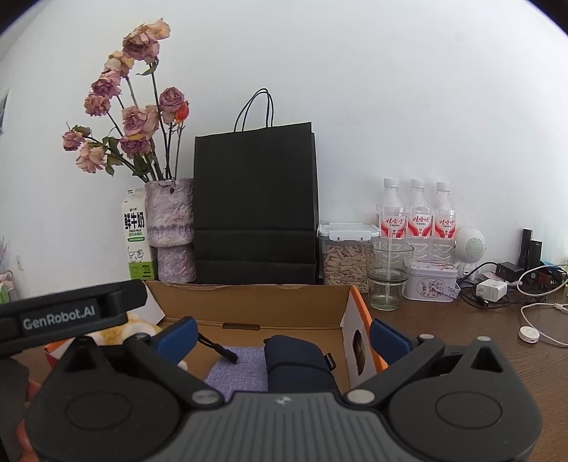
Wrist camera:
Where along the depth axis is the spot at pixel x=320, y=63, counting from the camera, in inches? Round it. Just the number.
19
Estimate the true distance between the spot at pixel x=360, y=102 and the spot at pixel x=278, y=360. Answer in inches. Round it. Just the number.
21
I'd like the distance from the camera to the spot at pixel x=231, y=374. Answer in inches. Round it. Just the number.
11
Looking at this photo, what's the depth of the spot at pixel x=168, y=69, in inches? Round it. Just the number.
21
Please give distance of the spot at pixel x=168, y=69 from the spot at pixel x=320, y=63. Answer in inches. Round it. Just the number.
17
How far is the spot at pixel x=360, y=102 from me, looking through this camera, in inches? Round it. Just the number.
20
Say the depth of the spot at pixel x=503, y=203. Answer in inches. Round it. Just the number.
19
